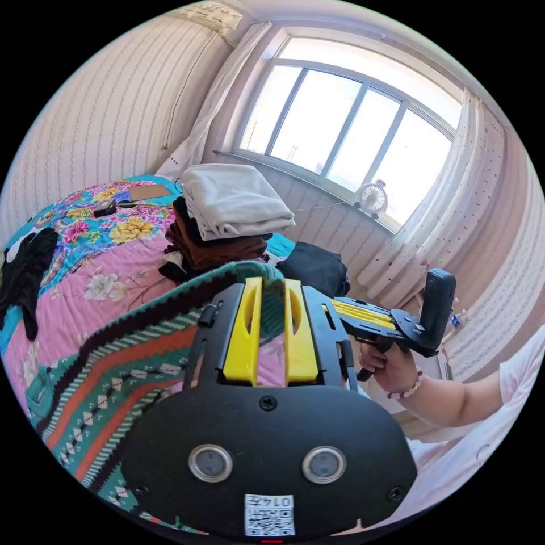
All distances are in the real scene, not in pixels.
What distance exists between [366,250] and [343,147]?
0.865 m

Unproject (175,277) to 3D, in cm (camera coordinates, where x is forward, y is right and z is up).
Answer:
(40.2, -27.8, 0.2)

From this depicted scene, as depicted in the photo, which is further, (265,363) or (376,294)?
(376,294)

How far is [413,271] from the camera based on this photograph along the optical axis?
892mm

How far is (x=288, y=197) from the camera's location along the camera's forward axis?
118.9cm

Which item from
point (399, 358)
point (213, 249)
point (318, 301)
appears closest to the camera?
point (318, 301)

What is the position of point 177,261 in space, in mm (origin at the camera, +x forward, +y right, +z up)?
(403, -272, 47)

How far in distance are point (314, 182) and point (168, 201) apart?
3.549 feet

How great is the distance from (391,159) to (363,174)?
0.281 m

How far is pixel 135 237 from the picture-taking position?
0.466 metres

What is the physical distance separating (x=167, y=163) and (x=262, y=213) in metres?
1.405

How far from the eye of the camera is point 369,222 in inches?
40.37

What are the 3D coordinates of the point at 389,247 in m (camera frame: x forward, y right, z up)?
(0.978, 0.842, 0.228)

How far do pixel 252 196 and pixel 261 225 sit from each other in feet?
0.253

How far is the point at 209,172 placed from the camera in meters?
0.339

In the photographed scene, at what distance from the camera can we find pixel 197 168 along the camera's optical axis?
0.330 metres

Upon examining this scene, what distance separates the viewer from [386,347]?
0.501 feet

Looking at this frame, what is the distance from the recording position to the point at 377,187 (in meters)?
0.900

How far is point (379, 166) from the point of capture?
0.902 metres

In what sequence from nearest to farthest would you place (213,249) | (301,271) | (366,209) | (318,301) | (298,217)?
(318,301), (213,249), (301,271), (366,209), (298,217)

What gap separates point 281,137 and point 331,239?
1042 mm

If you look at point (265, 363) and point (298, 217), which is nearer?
point (265, 363)

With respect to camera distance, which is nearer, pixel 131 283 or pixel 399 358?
pixel 399 358
